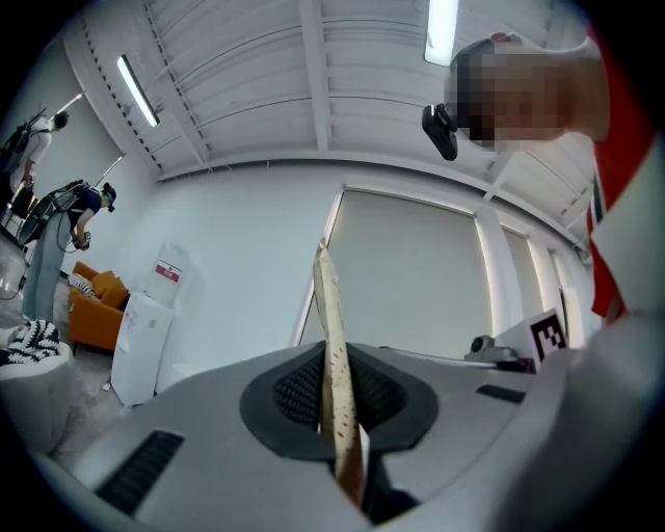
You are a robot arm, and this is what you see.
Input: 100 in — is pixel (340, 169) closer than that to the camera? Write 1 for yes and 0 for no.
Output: 1
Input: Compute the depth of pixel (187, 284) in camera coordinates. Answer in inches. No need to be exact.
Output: 42 in
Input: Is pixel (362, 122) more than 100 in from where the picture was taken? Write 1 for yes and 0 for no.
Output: 0
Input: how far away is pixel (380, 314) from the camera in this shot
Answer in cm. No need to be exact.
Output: 105 cm
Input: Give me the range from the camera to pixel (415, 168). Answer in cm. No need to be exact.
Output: 137 cm
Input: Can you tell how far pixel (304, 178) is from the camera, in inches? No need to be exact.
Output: 62 in
